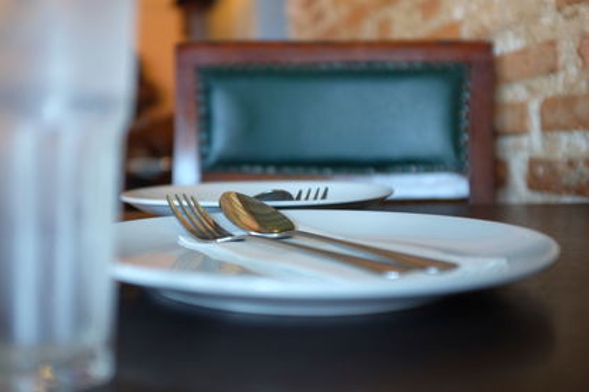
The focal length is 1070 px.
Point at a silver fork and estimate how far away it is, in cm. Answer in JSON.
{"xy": [220, 234], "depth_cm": 63.2}
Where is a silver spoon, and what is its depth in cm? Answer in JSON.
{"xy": [285, 228], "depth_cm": 63.4}
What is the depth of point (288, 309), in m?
0.490
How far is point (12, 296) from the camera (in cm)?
42.2
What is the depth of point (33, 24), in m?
0.413
